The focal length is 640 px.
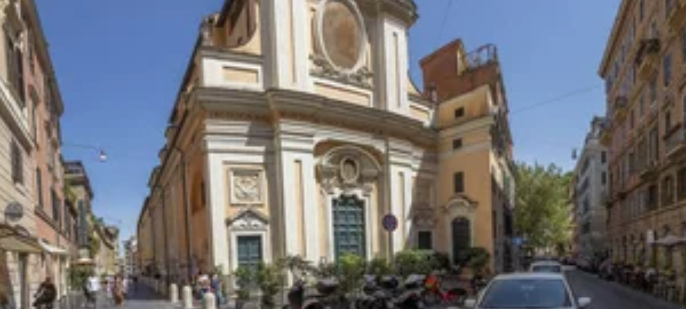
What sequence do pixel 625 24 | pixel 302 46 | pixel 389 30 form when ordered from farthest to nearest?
pixel 625 24 → pixel 389 30 → pixel 302 46

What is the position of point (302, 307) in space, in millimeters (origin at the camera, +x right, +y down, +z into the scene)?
(-1052, 3727, 15942)

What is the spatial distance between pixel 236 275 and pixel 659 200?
23.2m

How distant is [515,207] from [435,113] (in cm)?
2932

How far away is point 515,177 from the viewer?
230 feet

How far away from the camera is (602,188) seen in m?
85.7

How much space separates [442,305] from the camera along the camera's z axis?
73.8 feet

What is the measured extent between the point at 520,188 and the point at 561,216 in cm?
532

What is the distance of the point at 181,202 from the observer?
3640 cm

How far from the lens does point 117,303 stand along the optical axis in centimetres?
2813

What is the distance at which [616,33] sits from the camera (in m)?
52.1

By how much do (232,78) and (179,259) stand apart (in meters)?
16.2

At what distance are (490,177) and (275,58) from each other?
1475 cm

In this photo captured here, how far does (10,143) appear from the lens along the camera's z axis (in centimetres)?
1830

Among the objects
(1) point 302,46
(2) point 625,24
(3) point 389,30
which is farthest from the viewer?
(2) point 625,24

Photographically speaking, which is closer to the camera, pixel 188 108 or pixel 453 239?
pixel 188 108

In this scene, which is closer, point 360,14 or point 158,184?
point 360,14

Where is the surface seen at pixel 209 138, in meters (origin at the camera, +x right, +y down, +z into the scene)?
(-5.55, -0.66, 25.97)

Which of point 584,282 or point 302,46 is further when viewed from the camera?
point 584,282

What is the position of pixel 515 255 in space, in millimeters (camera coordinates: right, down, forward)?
(12321, 7409, 51887)

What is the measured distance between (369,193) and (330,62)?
6.60m

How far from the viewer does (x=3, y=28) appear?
17712mm

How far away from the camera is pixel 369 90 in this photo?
33.2 metres
